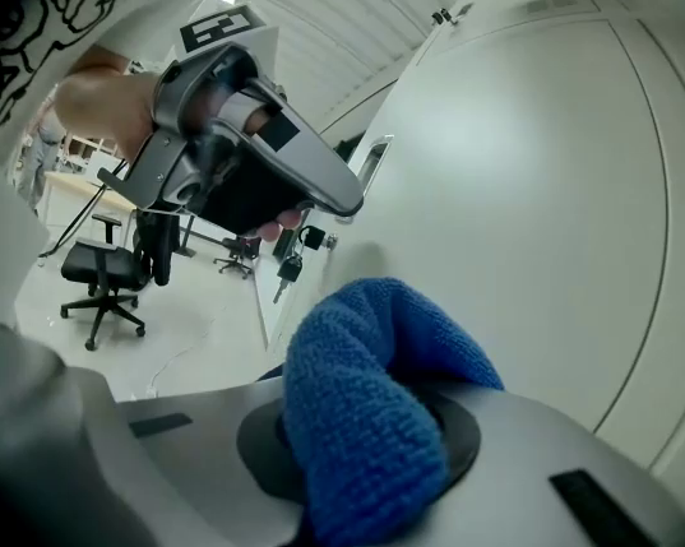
For this image, determine the depth of the door at 531,219. (Unit: meters) Use a full sentence. The distance from the camera to the door at 531,219 is 0.062 meters.
Check whether the distance from the camera to the point at 342,196 exceeds 0.074 meters. Write 1 for yes and 0 for no. 1
Depth estimate for the point at 360,230, please. (Unit: meters) Use a full sentence. From where the picture was taken, the point at 360,230 is about 0.174 meters away.
Depth reading at the point at 443,125 in meters? Use a full sentence. The point at 443,125 has a depth from the camera of 0.120 meters.
How far is the point at 333,109 away from the point at 240,304 in meters? Use a full sentence. The Euclidean distance from the point at 333,109 to the point at 240,304 measures 2.979 meters.
How far is the point at 333,109 from where the picture was taken in meters? Use a full sentence. The distance between the camera and the point at 333,109 comes out to 2.320 meters.
